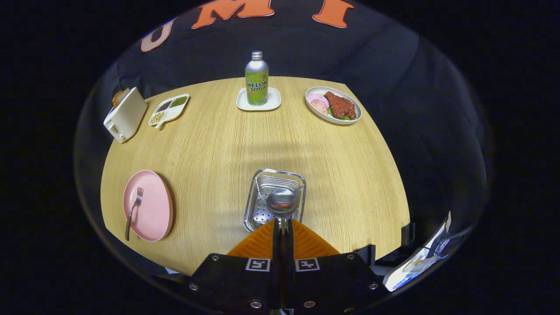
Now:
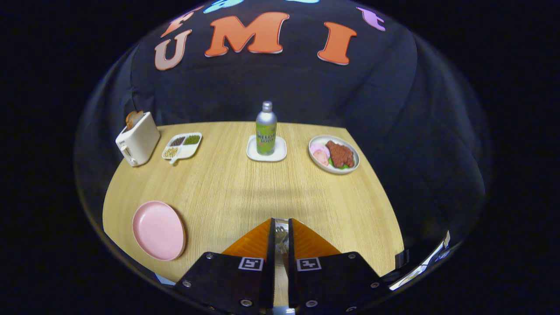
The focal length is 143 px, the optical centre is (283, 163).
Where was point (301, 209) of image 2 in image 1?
[299, 161]
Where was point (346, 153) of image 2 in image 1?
[347, 105]
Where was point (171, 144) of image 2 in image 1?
[158, 110]
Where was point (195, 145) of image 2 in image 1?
[182, 105]
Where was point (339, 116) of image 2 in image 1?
[337, 73]
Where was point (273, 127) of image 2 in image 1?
[264, 75]
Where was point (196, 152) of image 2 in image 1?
[183, 112]
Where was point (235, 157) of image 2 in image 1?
[223, 110]
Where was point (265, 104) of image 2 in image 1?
[254, 53]
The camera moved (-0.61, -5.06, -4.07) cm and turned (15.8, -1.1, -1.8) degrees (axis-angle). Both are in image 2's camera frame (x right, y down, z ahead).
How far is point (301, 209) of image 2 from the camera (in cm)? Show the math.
Same point in image 1: (299, 161)
Lens distortion: too large to triangulate
Depth by eye ≈ 34.5 cm
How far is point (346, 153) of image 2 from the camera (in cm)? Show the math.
Same point in image 1: (347, 105)
Lens distortion: too large to triangulate
Depth by eye ≈ 45.7 cm
